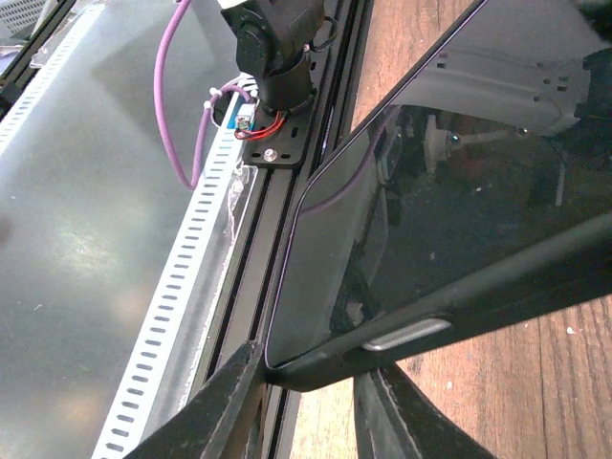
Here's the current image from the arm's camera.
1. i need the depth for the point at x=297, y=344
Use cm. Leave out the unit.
8.8
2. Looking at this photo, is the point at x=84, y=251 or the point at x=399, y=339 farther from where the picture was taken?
point at x=84, y=251
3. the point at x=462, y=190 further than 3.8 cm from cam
Yep
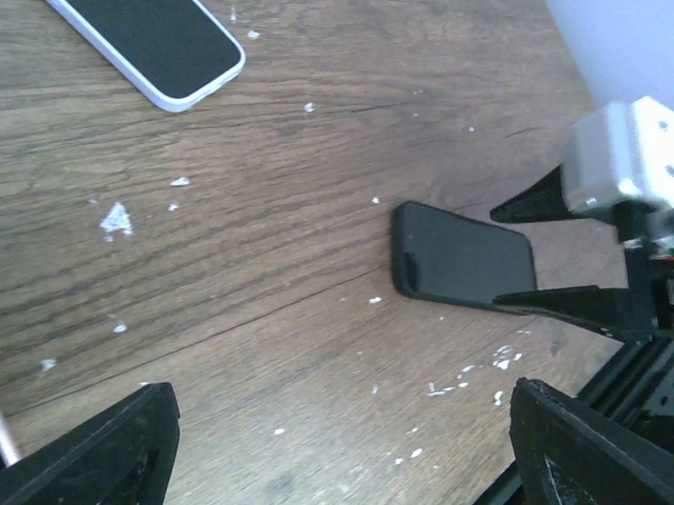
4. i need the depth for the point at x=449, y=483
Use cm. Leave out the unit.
27.9
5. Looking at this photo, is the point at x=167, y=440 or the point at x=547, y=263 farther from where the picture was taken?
point at x=547, y=263
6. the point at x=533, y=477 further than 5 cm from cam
Yep
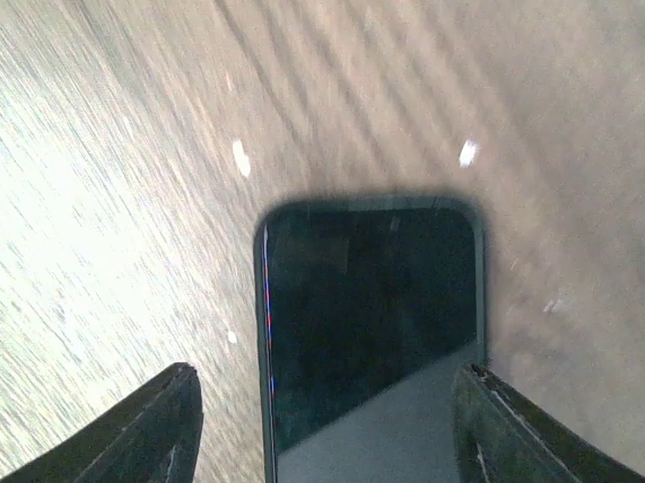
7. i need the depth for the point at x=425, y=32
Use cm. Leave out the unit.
14.6
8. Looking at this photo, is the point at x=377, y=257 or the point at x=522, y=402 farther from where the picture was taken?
point at x=377, y=257
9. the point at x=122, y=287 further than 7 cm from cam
Yep
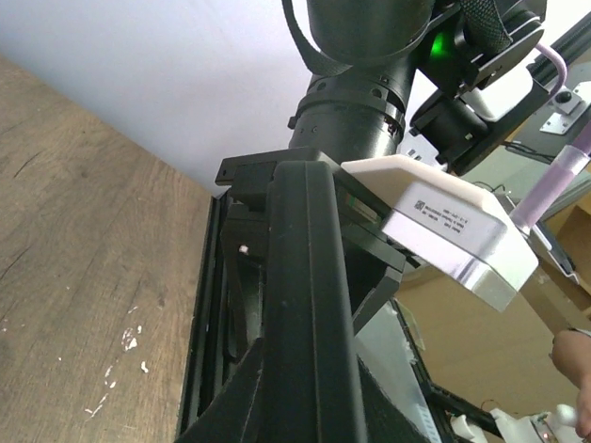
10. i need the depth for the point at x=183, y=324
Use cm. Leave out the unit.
44.7
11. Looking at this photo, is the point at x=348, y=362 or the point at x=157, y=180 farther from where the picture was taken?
point at x=157, y=180
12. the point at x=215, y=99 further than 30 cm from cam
Yep
